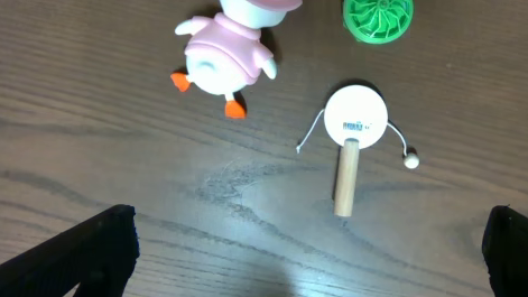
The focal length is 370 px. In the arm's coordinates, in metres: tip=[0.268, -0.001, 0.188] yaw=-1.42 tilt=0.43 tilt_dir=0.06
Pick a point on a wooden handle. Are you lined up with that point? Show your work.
Wooden handle: pixel (351, 148)
Going straight down, the gripper lands at: (294, 131)
Gap right in the picture: about 0.044 m
Gap up in the picture: about -0.011 m
Picture right, in the arm's axes = (cos(yaw), sin(yaw)) = (cos(-1.42), sin(-1.42)) = (0.150, -0.989)
Picture up, in the arm's axes = (-sin(yaw), cos(yaw)) = (0.989, 0.150)
Move = gap right * picture right + gap up * picture up = 0.044 * (0.150, -0.989) + (-0.011) * (0.989, 0.150) = (-0.004, -0.045) m
New position = tip + move = (0.268, -0.001) + (-0.004, -0.045) = (0.264, -0.046) m
Distance to move = sqrt((-0.004)^2 + (-0.045)^2) = 0.045 m
Lined up (within 0.02 m)? 0.045 >= 0.02, so no
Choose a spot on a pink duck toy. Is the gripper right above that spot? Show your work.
Pink duck toy: pixel (229, 57)
Going straight down, the gripper lands at: (294, 131)
Gap right in the picture: about -0.044 m
Gap up in the picture: about 0.055 m
Picture right, in the arm's axes = (cos(yaw), sin(yaw)) = (cos(-1.42), sin(-1.42)) = (0.150, -0.989)
Picture up, in the arm's axes = (-sin(yaw), cos(yaw)) = (0.989, 0.150)
Move = gap right * picture right + gap up * picture up = -0.044 * (0.150, -0.989) + 0.055 * (0.989, 0.150) = (0.048, 0.052) m
New position = tip + move = (0.268, -0.001) + (0.048, 0.052) = (0.316, 0.051) m
Distance to move = sqrt(0.048^2 + 0.052^2) = 0.071 m
Lined up (within 0.02 m)? 0.071 >= 0.02, so no
